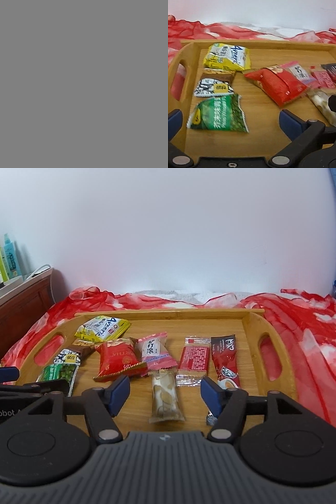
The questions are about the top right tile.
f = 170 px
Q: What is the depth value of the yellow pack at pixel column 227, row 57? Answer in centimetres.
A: 28.1 cm.
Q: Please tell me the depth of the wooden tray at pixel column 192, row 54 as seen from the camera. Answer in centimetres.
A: 30.8 cm.
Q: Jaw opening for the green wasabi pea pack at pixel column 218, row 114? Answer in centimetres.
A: 6.0 cm.
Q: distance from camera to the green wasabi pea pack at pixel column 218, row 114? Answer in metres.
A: 0.194 m.
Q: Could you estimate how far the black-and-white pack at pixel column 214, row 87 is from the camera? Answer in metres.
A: 0.233 m.
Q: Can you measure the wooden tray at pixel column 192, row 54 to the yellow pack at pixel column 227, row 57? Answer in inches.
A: 2.8 in.
